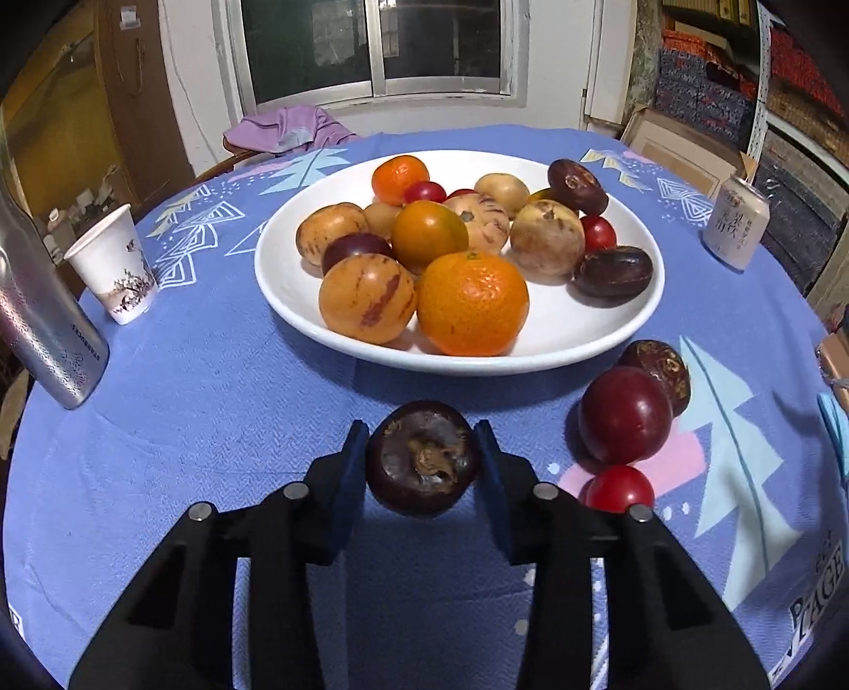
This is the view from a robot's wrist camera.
Is a leftward sweep from the image centre the one that risks meeting the small tomato @ (620,488)?
Answer: no
With x increasing rightward, is the step dx from the image centre to the small tomato @ (620,488) positive?
Answer: yes
Would a stick that only spans the distance from the camera to the smaller orange @ (399,179) be long enough to touch the red plum @ (625,414) from the camera?
Answer: yes
Does the striped yellow melon @ (366,296) miss out on being the more distant of it and the smaller orange @ (399,179) from the lens?
Answer: yes
